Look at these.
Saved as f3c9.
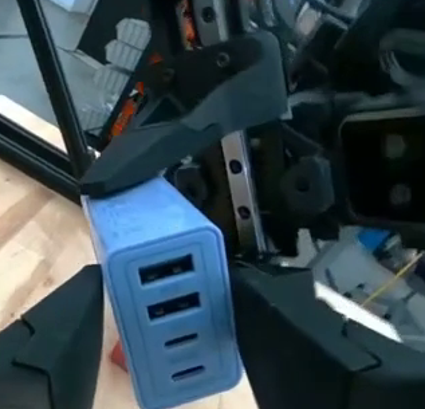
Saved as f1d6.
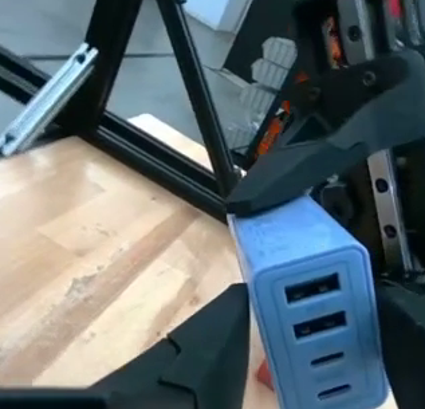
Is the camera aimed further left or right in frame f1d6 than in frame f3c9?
Left.

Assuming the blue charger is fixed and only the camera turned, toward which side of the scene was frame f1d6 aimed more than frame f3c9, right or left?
Left.

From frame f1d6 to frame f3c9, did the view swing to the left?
No.

